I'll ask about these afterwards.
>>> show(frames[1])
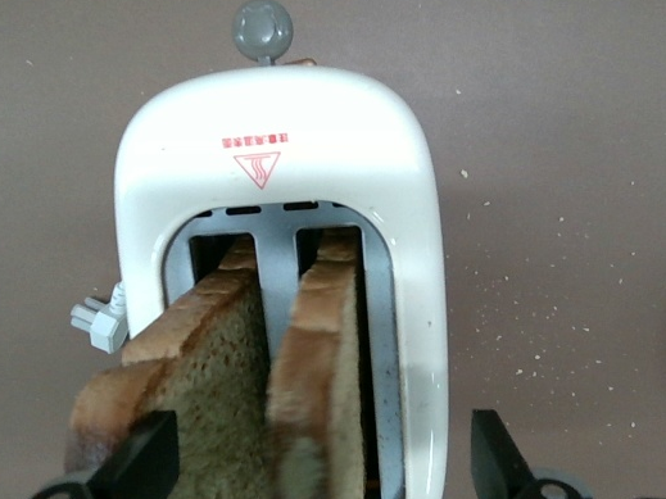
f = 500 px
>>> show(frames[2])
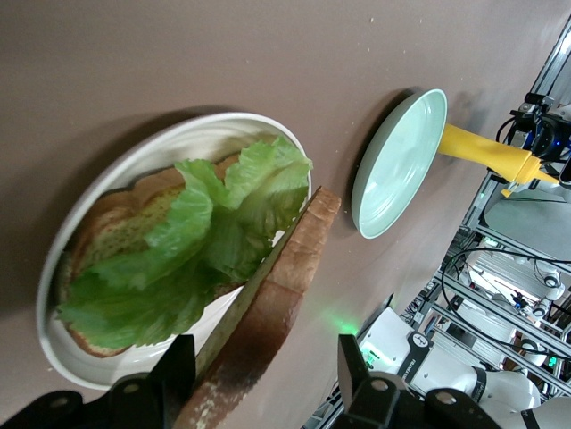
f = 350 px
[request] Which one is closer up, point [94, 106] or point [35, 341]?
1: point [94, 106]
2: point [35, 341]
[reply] 1
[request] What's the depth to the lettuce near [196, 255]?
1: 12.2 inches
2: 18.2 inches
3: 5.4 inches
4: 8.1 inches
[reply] 4
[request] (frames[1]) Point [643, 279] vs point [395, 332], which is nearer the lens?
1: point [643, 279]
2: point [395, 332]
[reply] 2
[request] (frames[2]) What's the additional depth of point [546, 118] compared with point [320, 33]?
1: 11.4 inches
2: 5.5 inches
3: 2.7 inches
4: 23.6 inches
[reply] 1
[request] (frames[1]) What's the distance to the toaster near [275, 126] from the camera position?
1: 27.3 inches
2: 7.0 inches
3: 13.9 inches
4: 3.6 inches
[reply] 2
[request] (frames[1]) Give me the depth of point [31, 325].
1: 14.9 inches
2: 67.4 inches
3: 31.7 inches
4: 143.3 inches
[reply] 1
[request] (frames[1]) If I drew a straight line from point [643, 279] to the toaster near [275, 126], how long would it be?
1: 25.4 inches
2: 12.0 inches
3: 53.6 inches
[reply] 2
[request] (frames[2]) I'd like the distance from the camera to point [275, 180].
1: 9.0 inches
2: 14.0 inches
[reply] 1
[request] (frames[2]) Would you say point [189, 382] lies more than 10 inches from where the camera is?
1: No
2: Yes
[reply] 1
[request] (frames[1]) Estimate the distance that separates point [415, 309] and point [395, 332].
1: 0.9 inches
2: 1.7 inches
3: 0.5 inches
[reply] 3
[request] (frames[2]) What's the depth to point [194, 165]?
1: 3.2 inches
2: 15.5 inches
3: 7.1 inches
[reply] 3
